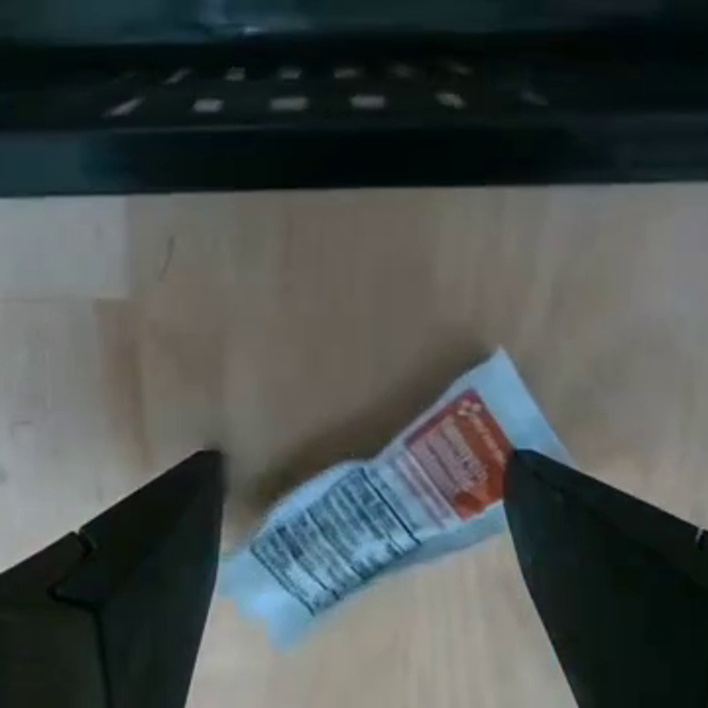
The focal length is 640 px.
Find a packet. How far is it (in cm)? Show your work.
Location: (400, 508)
Endpoints: (247, 614), (540, 413)
Apparent size = sqrt((540 - 247)^2 + (614 - 413)^2) = 355 px
Physical size ≈ 6.2 cm
Depth = focal length * physical size / apparent size = 640 * 6.2 / 355 = 11.2 cm
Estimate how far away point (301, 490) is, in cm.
10.8
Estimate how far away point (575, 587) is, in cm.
8.3
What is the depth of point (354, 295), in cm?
9.9
